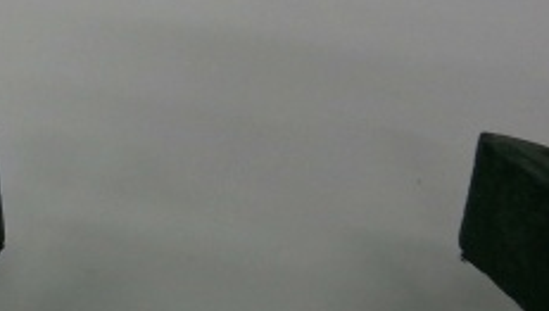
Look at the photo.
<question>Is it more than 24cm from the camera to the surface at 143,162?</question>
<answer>no</answer>
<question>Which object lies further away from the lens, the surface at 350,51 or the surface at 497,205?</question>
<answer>the surface at 350,51</answer>
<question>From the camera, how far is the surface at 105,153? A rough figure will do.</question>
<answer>13cm</answer>
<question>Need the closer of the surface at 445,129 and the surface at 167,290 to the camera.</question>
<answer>the surface at 167,290</answer>
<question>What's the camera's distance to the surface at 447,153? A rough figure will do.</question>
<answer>15cm</answer>
